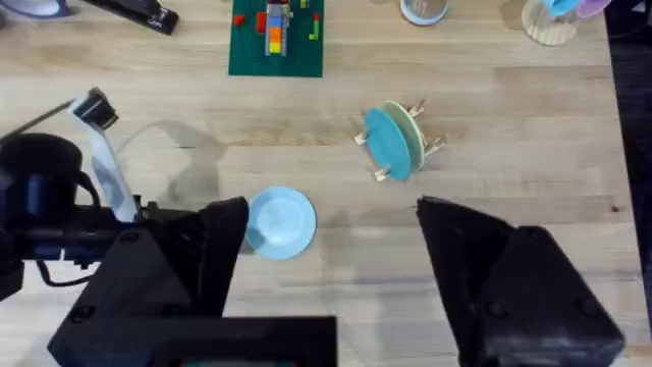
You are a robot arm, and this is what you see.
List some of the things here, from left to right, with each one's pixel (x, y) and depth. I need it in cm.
1. colorful lego brick: [261, 17], 64.0 cm
2. colorful lego brick: [273, 21], 57.3 cm
3. colorful lego brick: [274, 33], 57.2 cm
4. light blue plate: [281, 224], 59.1 cm
5. green lego baseplate: [304, 57], 64.0 cm
6. light blue plate: [386, 143], 55.2 cm
7. pale green plate: [408, 125], 51.0 cm

